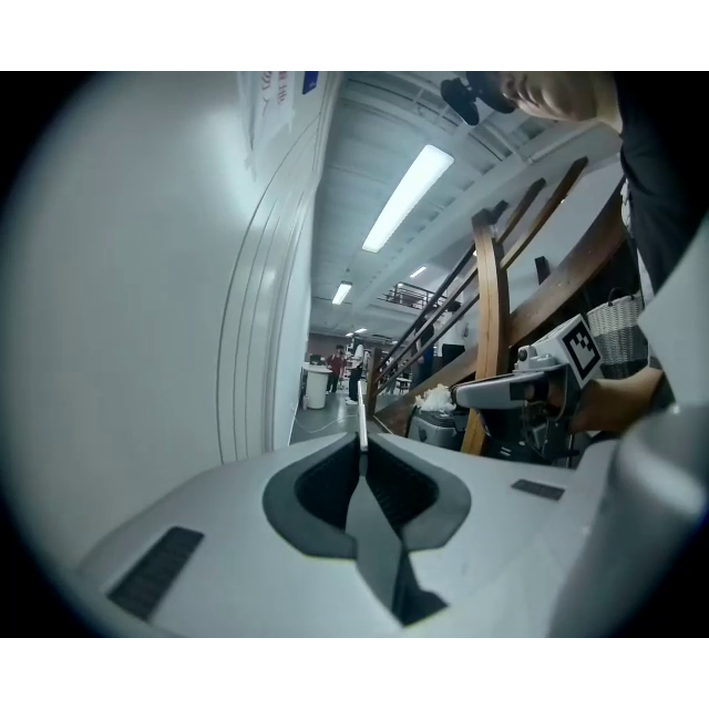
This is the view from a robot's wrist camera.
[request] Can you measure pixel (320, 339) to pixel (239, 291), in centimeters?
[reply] Roughly 428 centimetres.
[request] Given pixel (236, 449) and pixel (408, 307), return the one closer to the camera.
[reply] Pixel (236, 449).
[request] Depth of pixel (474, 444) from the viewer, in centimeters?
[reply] Roughly 88 centimetres.
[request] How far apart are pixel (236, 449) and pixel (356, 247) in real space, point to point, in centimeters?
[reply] Roughly 238 centimetres.
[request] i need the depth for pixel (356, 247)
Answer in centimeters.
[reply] Roughly 202 centimetres.
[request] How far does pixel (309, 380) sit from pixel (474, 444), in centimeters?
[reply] Roughly 281 centimetres.
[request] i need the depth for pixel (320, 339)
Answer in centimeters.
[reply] Roughly 451 centimetres.
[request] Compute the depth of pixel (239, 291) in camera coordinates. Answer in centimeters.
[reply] Roughly 30 centimetres.
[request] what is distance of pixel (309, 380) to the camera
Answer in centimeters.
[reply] Roughly 313 centimetres.
